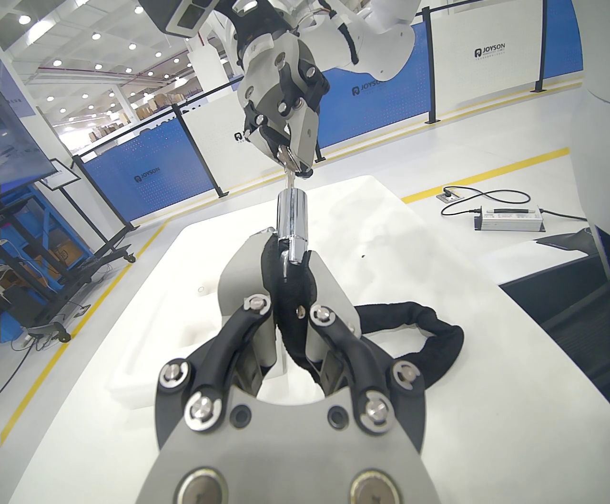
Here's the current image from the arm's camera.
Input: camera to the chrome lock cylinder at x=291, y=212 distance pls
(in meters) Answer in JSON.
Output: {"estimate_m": 0.131}
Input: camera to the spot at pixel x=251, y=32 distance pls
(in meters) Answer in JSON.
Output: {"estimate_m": 0.199}
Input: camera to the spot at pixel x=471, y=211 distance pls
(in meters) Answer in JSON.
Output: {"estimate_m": 1.218}
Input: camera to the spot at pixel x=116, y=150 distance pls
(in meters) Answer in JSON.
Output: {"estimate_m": 2.811}
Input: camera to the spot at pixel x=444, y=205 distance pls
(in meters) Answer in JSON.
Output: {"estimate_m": 1.372}
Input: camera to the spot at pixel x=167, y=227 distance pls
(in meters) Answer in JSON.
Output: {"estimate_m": 2.971}
